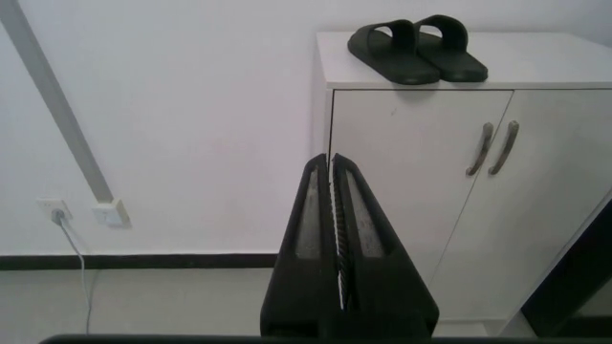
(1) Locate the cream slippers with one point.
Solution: not in the image
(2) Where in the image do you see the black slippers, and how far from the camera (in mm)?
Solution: (419, 48), 529 mm
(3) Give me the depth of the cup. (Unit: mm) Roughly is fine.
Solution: not visible
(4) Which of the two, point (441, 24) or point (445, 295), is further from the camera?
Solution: point (445, 295)
